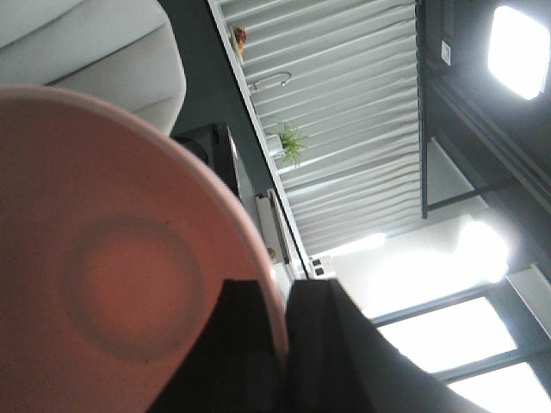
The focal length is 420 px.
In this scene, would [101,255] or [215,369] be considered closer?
[215,369]

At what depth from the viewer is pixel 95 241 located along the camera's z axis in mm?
171

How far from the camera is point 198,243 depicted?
16.3 cm

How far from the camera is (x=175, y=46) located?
3.480ft

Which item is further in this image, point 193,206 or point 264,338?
point 193,206

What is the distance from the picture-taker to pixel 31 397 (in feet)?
0.52

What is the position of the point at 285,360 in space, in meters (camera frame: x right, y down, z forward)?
(0.003, 0.035, 0.092)

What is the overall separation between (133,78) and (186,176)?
95.6 centimetres

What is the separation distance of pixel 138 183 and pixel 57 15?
2.818ft

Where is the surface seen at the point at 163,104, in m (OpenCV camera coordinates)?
(-0.270, -0.226, 1.044)

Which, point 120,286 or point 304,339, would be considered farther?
point 120,286

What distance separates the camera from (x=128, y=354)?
17.3cm

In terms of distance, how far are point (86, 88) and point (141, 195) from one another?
93.1cm

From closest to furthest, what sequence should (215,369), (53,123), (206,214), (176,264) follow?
(215,369) → (53,123) → (206,214) → (176,264)

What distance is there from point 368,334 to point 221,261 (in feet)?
0.26

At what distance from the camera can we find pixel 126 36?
959mm

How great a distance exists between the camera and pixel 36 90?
116 mm

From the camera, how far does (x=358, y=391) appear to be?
0.241 ft

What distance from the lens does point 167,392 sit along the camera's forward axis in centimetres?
7.7

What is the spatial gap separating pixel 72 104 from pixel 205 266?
77mm

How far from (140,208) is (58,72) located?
921mm

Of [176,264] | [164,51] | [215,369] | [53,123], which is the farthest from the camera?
[164,51]

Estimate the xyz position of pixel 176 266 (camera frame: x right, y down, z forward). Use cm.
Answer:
(-3.9, 2.8, 17.2)
